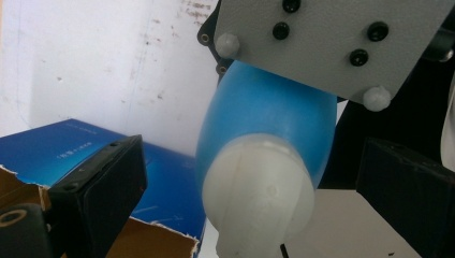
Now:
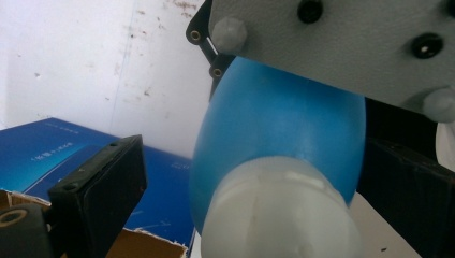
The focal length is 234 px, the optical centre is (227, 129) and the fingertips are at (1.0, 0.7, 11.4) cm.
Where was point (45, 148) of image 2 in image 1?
[68, 147]
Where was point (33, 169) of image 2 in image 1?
[59, 166]
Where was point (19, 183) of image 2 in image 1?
[48, 178]
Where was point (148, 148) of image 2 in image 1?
[161, 149]
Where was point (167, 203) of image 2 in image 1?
[180, 200]
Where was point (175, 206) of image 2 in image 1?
[187, 203]
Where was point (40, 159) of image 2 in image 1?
[64, 157]
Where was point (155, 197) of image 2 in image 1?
[168, 194]
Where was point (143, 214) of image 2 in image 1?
[157, 209]
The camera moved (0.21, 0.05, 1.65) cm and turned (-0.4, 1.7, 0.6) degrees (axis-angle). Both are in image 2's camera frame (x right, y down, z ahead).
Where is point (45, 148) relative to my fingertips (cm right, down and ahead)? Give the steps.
Match in image 1: (68, 147)
Lens distortion: small
With the camera's turn undone = (68, 147) rotated by (0.4, -1.7, -0.6) degrees = (58, 147)
Parallax in x = 58 − 45 = 13 px
Pixels from centre = 58 − 227 = -169 px
Depth = (focal length × move right − pixels from centre × move ahead) / parallax = (234 × 0.21 − (-169) × 1.65) / 13 = (49.14 − (-278.85)) / 13 = 327.99 / 13 = 25.2 cm
Right of the camera ≈ -19.9 cm
Down from the camera ≈ 2.1 cm
Offset = (right, down, depth) − fingertips = (-19.9, 2.1, 25.2) − (1.0, 0.7, 11.4) = (-20.9, 1.4, 13.8) cm
Would closing now pinch that exact spot? no
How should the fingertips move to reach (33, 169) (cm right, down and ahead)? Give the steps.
Match in image 1: (59, 166)
Lens distortion: small
With the camera's turn undone = (59, 166) rotated by (0.4, -1.7, -0.6) degrees = (49, 167)
Parallax in x = 49 − 33 = 16 px
Pixels from centre = 49 − 227 = -178 px
Depth = (focal length × move right − pixels from centre × move ahead) / parallax = (234 × 0.21 − (-178) × 1.65) / 16 = (49.14 − (-293.7)) / 16 = 342.84 / 16 = 21.4 cm
Right of the camera ≈ -18.0 cm
Down from the camera ≈ 3.7 cm
Offset = (right, down, depth) − fingertips = (-18.0, 3.7, 21.4) − (1.0, 0.7, 11.4) = (-19.0, 3.0, 10.0) cm
Would closing now pinch that exact spot? no
